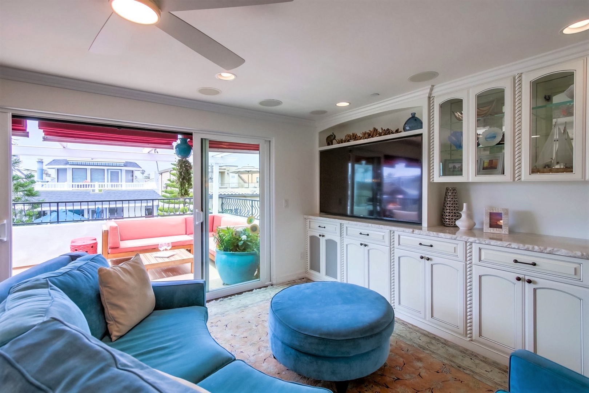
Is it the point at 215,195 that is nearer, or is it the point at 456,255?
the point at 456,255

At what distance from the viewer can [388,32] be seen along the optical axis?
5.66 feet

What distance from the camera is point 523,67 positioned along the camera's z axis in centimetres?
214

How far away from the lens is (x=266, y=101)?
3.14 metres

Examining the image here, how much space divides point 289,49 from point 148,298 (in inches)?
78.8

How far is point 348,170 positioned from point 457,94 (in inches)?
58.3

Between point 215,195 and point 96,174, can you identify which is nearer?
point 215,195

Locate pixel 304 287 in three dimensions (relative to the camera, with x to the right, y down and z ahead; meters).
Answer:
(0.09, 0.80, 2.36)

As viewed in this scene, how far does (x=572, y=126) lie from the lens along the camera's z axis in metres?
1.95

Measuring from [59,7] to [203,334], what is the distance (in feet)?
6.55

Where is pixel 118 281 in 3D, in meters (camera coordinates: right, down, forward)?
(-1.11, 0.54, 1.70)

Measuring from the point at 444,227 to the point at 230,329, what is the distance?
2373 mm

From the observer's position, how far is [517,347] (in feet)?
6.59

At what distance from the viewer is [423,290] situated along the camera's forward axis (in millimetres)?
2592

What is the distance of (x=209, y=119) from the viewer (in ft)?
10.8

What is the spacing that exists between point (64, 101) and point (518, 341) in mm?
4279

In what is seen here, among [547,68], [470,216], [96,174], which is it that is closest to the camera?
[547,68]

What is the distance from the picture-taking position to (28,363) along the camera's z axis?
0.60m

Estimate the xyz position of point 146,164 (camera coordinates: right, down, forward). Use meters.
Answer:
(-4.22, -0.92, 7.68)

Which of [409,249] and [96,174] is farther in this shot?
[96,174]

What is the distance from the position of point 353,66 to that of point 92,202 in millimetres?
6747

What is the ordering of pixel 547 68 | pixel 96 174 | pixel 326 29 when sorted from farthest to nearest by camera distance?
pixel 96 174 > pixel 547 68 > pixel 326 29

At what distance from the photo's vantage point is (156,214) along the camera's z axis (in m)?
6.82
